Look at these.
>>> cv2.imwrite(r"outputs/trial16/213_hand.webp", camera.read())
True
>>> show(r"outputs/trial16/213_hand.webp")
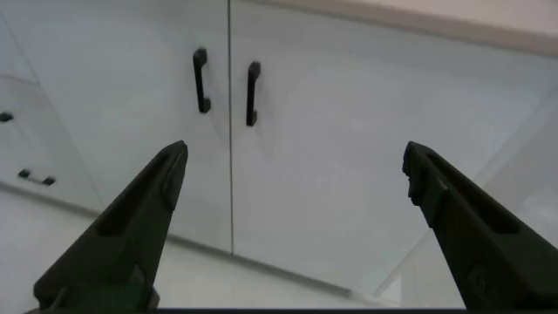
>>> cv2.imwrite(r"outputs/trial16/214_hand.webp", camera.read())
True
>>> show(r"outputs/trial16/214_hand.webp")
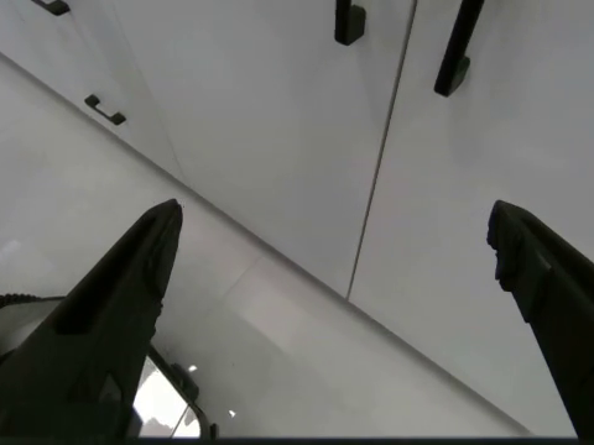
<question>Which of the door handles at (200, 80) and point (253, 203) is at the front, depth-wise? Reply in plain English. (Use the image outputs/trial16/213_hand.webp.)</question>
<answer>Between the door handles at (200, 80) and point (253, 203), the one closer to the camera is the door handles at (200, 80).</answer>
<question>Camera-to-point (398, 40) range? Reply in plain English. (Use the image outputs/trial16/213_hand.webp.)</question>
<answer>The camera is separated from point (398, 40) by 313 mm.</answer>
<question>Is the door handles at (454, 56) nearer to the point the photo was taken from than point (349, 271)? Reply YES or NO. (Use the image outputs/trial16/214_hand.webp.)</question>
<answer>YES</answer>
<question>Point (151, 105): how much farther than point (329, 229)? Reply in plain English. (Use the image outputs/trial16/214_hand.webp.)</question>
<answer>The additional distance from the camera to point (151, 105), beyond point (329, 229), is 105 mm.</answer>
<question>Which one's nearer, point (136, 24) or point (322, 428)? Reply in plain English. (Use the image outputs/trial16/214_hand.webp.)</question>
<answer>Of the two, point (136, 24) and point (322, 428), the one nearest the camera is point (136, 24).</answer>
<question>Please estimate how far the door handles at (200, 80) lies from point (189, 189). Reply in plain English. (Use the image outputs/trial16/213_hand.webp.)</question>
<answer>The estimated distance from point (189, 189) to the door handles at (200, 80) is 316 mm.</answer>
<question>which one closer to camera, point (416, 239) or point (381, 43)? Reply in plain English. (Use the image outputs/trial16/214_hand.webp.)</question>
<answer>In the depth comparison of point (416, 239) and point (381, 43), the closer one is point (381, 43).</answer>
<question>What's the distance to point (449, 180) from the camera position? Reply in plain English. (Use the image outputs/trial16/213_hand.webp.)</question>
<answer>The estimated depth of point (449, 180) from the camera is 96 mm.</answer>
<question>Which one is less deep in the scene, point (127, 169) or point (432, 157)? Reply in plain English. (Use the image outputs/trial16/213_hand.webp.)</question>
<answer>Of point (127, 169) and point (432, 157), the lower depth value goes to point (432, 157).</answer>
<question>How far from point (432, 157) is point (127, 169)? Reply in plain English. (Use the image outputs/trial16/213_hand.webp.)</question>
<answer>Point (127, 169) and point (432, 157) sit about 699 mm from each other.</answer>
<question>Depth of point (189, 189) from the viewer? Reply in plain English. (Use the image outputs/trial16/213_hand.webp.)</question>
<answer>The distance from the camera to point (189, 189) is 649 mm.</answer>
